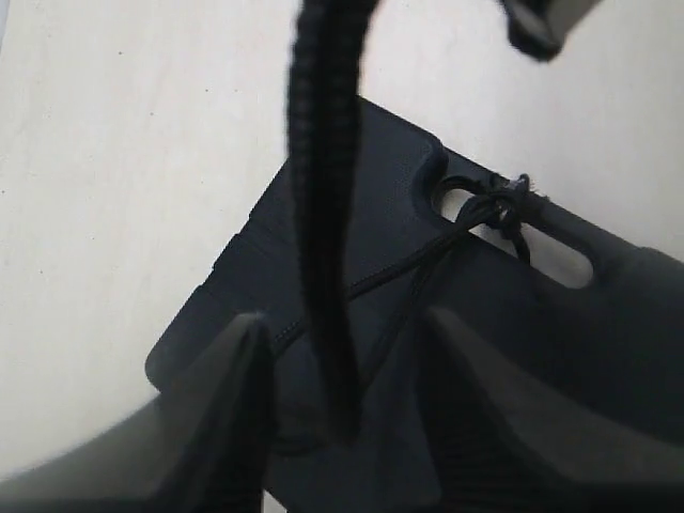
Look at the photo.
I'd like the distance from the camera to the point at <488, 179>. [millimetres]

296

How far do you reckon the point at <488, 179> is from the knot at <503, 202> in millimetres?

24

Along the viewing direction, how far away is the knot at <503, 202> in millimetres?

277

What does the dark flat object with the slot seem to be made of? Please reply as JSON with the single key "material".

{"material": "plastic"}

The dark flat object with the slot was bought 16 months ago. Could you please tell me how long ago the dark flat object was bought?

16 months ago

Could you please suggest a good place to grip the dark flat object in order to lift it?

By the slot-shaped handle

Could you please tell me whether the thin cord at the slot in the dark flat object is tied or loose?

Tied in a knot

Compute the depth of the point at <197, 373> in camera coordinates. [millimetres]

88

